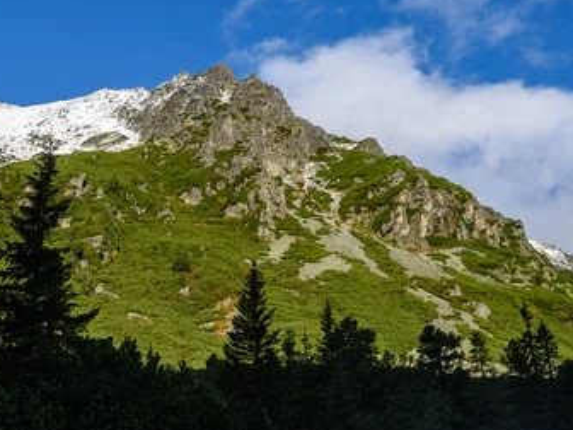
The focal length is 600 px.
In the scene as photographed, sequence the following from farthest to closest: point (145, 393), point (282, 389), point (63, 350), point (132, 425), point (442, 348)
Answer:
point (442, 348)
point (282, 389)
point (63, 350)
point (145, 393)
point (132, 425)

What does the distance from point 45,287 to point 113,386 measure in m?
7.52

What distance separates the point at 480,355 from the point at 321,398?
181 feet

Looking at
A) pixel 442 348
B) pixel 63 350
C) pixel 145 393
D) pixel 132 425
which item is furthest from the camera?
pixel 442 348

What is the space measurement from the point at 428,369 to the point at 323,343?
42.4 ft

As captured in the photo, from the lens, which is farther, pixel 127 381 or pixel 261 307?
pixel 261 307

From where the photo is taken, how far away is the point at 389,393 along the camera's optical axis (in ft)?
190

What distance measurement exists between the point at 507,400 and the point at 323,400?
38.8 m

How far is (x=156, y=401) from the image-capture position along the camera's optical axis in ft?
50.5

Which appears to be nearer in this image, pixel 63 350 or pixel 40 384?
pixel 40 384

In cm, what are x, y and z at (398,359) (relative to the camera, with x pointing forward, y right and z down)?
(8037, 1406, 1846)

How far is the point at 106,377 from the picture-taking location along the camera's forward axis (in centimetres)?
1727

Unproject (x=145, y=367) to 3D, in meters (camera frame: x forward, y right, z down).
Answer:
(20.57, -4.88, 5.25)

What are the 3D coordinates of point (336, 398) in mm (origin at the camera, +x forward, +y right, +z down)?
(35653, 2754, 10491)

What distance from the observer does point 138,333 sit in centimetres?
7429

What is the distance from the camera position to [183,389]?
17.7m

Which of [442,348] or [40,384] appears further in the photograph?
[442,348]

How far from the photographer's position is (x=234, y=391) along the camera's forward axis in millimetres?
38155

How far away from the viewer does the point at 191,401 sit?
1588 centimetres

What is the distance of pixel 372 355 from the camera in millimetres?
72129

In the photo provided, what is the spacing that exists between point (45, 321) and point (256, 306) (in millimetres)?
24399

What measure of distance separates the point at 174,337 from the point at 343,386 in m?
33.4

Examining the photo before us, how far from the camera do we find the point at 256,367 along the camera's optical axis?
40322 mm
